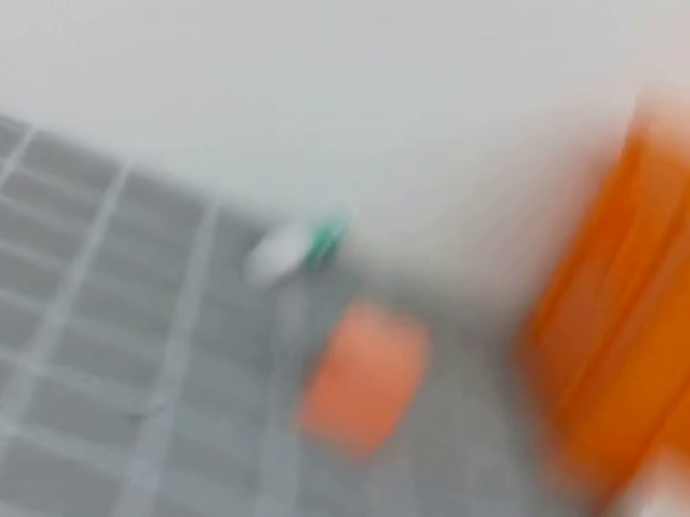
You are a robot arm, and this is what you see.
Seen from the camera, of pixel x=403, y=86 and pixel x=583, y=405 the further one is pixel x=403, y=86.
The real-world distance between pixel x=52, y=307 and pixel x=642, y=482 is approximately 10.4 in.
The distance from the camera to pixel x=642, y=482 is 18.6 in.
